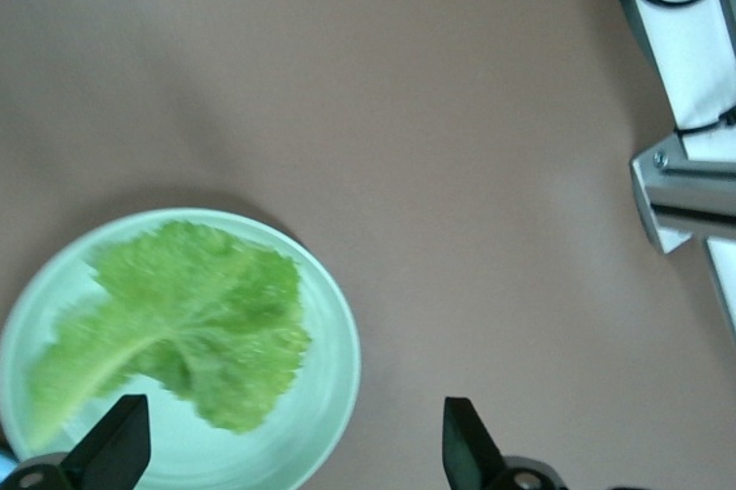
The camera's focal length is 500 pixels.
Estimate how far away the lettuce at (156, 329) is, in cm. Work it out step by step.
Actual size ≈ 13.9 cm
Opposite edges: (56, 335), (302, 321)
Apparent size = √((302 - 56)² + (335 - 321)²) = 246 px
Depth = focal length · actual size / apparent size = 500 · 13.9 / 246 = 28.3 cm
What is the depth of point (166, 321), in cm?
28.1
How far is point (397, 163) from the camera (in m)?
0.32
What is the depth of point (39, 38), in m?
0.26
